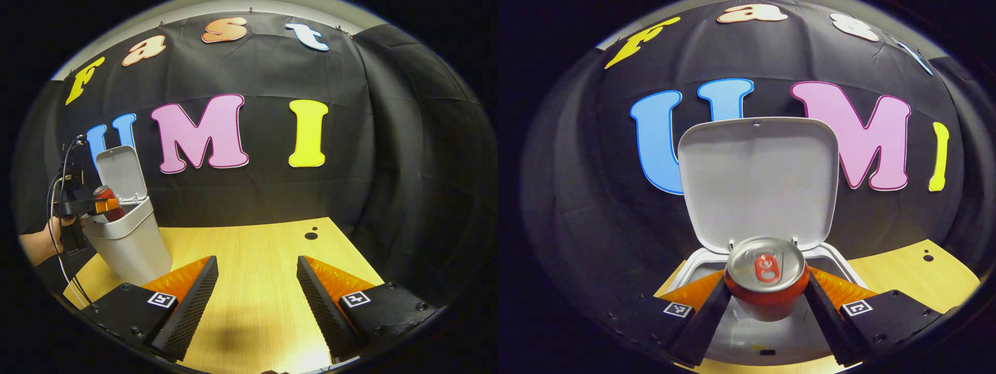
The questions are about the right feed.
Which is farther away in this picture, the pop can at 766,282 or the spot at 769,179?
the spot at 769,179

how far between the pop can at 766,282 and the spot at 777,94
38.9 centimetres

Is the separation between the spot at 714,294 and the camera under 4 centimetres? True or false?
false

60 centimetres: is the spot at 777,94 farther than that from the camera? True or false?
false

